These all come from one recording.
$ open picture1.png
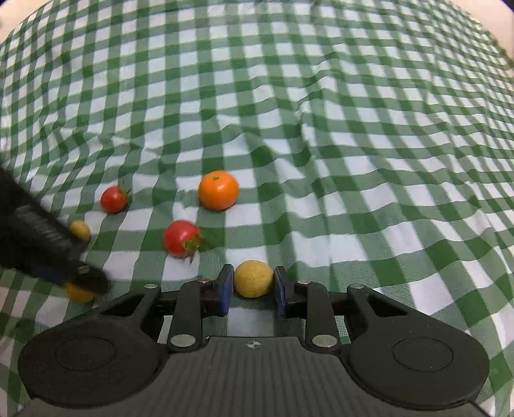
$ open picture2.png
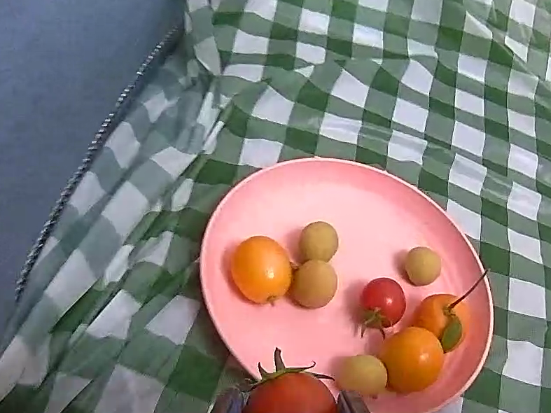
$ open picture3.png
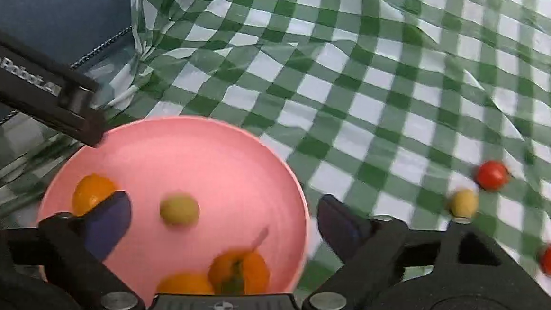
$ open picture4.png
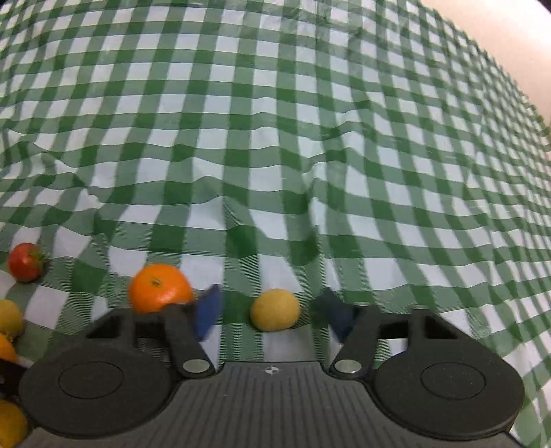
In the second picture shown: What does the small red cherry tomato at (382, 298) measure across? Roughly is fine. Approx. 0.03 m
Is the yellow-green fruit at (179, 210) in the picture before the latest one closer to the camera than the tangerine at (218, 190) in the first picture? No
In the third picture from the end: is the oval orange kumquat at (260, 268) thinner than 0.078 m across Yes
